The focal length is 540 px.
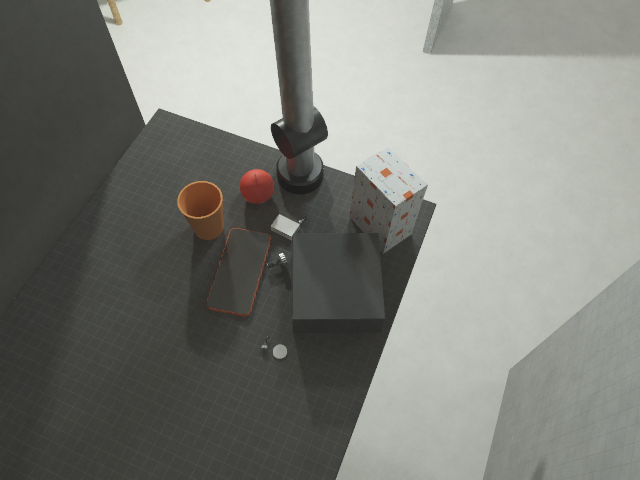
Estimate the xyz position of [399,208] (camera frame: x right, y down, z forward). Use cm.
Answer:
(12.3, -4.9, 83.2)

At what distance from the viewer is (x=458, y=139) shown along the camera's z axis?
6.355 feet

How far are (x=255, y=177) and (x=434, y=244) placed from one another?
3.008 feet

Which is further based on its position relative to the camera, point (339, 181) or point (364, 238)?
point (339, 181)

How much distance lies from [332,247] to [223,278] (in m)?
0.19

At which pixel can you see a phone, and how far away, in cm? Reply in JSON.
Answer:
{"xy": [239, 272], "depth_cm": 91.8}

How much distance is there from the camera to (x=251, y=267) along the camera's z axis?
923 mm

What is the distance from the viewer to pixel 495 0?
231.9 centimetres

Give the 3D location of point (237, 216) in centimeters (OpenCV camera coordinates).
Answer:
(-15.1, -4.3, 98.2)

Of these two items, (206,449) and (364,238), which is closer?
(206,449)

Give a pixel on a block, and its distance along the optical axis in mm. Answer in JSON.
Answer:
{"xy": [285, 227], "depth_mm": 956}

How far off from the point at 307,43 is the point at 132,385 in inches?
22.63

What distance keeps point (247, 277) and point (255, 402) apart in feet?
0.68

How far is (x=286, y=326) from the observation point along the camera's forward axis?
0.88 m

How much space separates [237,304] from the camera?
0.89 m

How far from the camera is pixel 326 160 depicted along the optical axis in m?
1.88

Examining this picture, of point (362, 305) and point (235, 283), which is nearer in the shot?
point (362, 305)

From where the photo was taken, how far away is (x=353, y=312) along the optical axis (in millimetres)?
829

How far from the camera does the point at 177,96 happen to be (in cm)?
201.3
